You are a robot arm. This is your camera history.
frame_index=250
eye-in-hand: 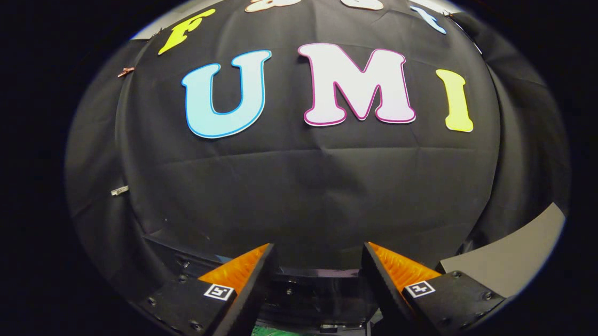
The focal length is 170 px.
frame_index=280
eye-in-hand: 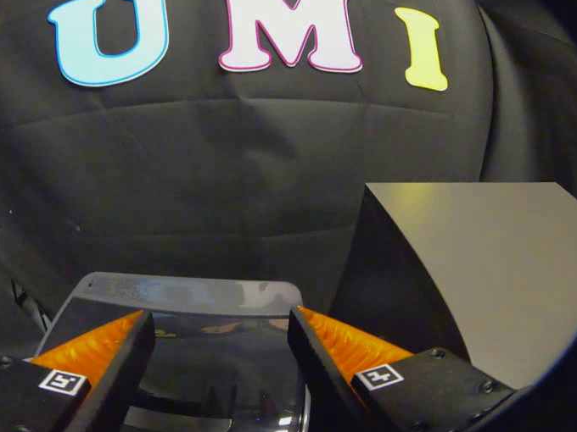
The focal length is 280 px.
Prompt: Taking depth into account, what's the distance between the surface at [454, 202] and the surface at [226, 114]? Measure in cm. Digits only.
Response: 51.6

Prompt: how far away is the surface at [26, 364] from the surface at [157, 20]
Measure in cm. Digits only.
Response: 68.8

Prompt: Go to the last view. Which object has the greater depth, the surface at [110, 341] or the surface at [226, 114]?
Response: surface at [226, 114]

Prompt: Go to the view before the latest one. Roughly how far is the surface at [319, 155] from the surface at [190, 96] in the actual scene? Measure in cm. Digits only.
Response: 50.5

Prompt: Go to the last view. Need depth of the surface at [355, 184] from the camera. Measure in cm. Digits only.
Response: 75.7

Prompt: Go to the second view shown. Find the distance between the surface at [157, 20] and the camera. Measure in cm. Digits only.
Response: 41.0

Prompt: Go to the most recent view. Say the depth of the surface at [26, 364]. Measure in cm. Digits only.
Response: 5.0

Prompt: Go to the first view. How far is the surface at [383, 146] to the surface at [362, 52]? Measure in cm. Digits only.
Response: 36.8

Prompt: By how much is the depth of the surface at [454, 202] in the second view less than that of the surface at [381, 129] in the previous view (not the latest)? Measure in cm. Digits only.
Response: 23.8

